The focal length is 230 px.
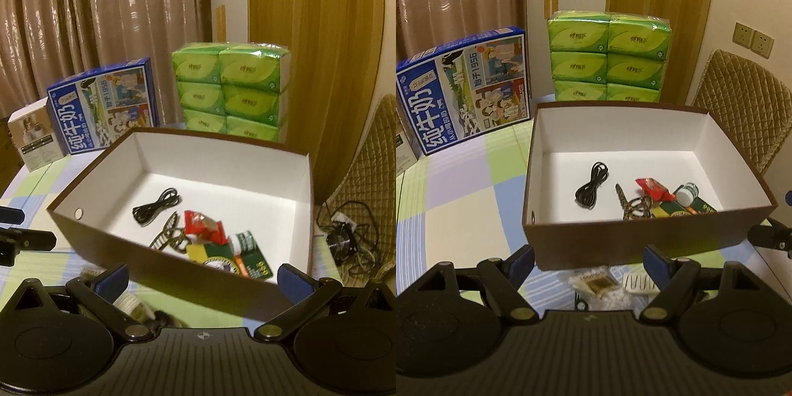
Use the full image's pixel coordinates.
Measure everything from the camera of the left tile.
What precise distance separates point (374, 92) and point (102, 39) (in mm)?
1462

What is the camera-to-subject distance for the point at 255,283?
0.190m

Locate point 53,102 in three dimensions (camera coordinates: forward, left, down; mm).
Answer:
(486, 390, -263)

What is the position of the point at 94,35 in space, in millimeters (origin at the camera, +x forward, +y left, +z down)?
(1060, 661, -1044)

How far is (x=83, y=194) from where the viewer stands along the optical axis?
1.128 feet

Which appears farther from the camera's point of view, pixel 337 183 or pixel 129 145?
pixel 337 183

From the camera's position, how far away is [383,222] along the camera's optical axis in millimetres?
558

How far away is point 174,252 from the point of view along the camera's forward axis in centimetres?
35.0

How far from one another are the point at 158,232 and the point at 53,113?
46.5cm

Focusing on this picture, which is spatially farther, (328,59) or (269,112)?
(328,59)

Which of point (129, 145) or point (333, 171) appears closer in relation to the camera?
point (129, 145)

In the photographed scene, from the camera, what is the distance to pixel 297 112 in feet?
2.217

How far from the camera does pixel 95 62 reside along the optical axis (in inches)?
46.35

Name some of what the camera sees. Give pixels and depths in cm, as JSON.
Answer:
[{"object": "green card", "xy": [251, 254], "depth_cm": 33.3}]

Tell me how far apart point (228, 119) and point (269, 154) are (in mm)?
198

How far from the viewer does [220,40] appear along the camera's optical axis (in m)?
0.796

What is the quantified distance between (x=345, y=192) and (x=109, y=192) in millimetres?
837

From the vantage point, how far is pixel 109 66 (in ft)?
1.645
